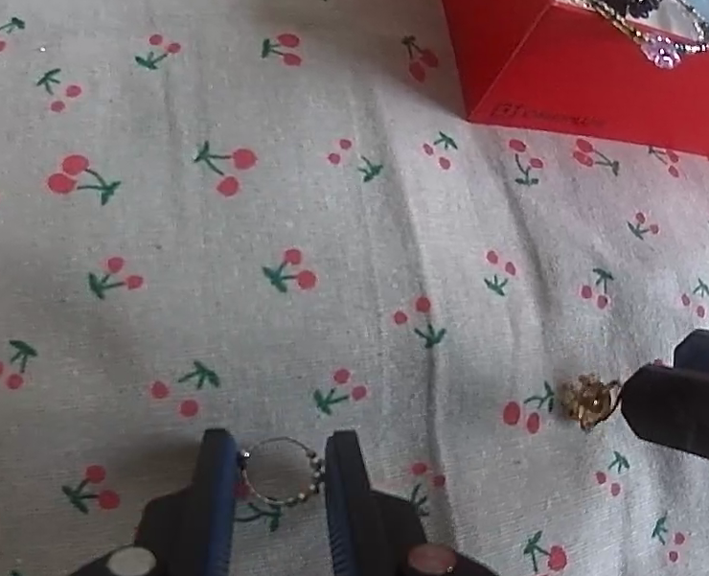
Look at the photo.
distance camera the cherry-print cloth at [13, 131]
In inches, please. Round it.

5 inches

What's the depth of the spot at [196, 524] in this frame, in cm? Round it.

9 centimeters

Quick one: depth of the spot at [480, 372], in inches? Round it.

6 inches

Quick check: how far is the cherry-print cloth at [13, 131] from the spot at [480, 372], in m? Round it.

0.14 meters

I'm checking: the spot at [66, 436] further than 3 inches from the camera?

yes

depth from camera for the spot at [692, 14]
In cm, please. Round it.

17 centimeters

